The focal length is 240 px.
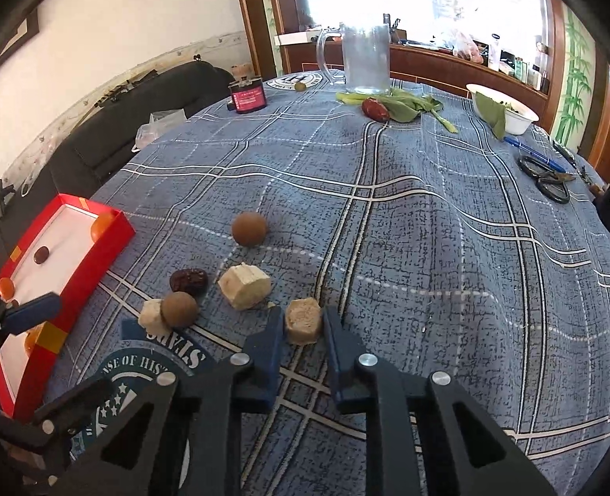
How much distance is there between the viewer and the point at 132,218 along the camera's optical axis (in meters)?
0.208

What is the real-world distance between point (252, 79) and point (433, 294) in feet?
1.314

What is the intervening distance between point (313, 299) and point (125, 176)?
1.091 feet

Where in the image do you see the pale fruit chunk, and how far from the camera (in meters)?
[303,320], 0.112 meters

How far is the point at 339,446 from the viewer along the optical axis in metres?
0.080

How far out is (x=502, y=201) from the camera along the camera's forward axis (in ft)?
0.516

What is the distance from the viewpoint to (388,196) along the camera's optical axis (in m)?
0.171

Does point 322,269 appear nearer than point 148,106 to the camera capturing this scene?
Yes

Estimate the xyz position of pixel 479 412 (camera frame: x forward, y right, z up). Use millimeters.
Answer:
(45, 52, -48)

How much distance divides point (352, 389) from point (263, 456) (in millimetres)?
63

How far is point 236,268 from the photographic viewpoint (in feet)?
0.404

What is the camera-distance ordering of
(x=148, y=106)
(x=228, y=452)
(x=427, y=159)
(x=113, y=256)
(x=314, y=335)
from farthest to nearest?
(x=148, y=106) → (x=427, y=159) → (x=113, y=256) → (x=314, y=335) → (x=228, y=452)

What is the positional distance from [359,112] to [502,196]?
220 mm

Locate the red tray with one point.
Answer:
(88, 265)

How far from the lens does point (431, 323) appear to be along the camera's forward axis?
4.41 inches

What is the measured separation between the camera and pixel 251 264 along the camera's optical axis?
0.500ft

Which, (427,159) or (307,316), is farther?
(427,159)

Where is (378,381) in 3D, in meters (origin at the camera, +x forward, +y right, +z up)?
(0.064, 0.023, -0.041)

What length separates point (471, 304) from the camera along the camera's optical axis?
0.104 m
